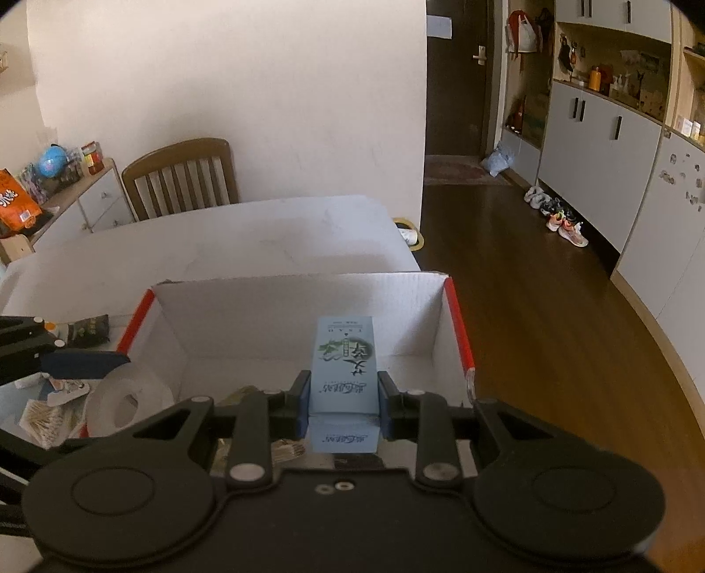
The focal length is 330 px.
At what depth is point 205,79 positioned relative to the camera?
2.885 feet

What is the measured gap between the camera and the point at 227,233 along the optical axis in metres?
0.505

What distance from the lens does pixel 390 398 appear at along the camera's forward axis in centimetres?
9.7

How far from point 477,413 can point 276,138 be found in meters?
1.207

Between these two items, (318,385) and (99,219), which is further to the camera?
(99,219)

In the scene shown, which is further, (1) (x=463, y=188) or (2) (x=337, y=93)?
(1) (x=463, y=188)

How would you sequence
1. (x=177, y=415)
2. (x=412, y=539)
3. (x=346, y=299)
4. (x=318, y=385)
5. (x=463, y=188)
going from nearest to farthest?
1. (x=412, y=539)
2. (x=177, y=415)
3. (x=318, y=385)
4. (x=346, y=299)
5. (x=463, y=188)

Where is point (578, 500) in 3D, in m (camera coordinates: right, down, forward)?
(0.042, 0.038, 0.041)

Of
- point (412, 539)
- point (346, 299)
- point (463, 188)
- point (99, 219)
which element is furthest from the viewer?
point (463, 188)

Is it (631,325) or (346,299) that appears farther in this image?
(631,325)

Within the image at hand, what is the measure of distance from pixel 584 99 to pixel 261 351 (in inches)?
68.34

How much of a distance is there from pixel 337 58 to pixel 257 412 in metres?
1.181

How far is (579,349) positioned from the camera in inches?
47.15

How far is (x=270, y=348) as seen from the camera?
1.004 feet

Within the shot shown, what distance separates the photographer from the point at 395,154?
1.164 m

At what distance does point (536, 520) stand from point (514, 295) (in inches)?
62.69

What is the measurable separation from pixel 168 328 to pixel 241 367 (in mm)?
84

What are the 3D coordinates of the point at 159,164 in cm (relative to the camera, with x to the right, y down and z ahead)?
(-72.5, -49.6, 98.3)

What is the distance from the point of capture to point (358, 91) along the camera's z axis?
3.224ft

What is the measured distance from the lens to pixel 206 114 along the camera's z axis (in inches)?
38.05

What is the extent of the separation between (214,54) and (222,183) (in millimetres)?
516

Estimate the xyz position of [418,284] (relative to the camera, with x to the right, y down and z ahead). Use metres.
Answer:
(0.051, -0.011, 0.255)

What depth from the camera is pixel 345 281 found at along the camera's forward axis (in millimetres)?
257
